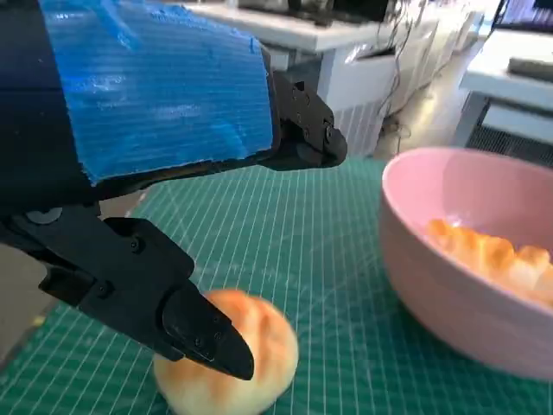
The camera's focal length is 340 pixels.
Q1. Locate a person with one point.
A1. Can't see any person

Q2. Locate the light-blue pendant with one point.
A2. No light-blue pendant visible

